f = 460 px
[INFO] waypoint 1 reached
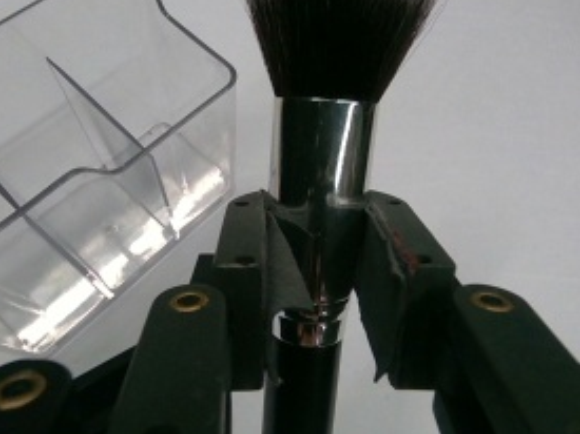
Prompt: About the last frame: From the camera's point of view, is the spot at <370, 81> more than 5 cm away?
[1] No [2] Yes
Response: 2

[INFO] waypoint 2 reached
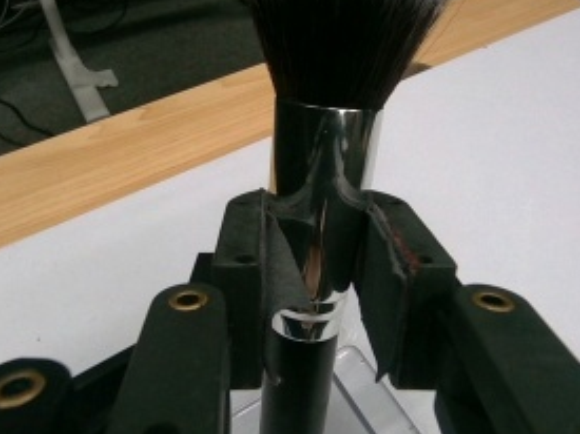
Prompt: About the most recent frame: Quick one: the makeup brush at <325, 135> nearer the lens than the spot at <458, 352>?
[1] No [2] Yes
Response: 1

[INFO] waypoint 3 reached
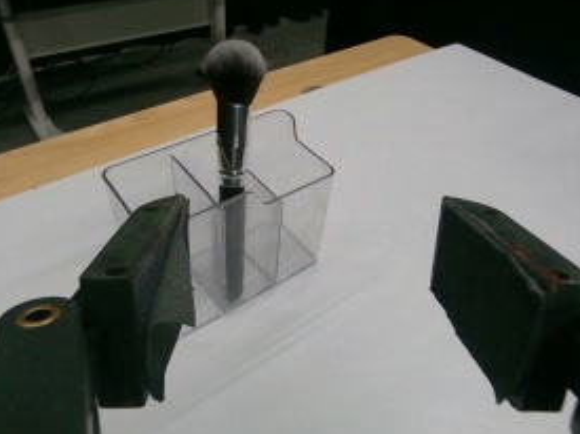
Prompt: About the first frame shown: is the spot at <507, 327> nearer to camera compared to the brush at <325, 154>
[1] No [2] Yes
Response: 2

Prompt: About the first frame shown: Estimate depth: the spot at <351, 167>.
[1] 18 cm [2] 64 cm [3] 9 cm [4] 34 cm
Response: 3

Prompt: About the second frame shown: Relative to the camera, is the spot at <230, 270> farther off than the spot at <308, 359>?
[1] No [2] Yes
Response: 1

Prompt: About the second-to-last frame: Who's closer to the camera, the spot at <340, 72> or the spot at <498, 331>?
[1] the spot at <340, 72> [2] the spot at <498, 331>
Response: 2

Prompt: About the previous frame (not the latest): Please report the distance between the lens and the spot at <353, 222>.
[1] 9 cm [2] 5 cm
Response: 1

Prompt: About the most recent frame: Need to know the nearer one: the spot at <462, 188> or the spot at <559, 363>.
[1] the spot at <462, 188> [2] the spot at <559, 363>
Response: 2

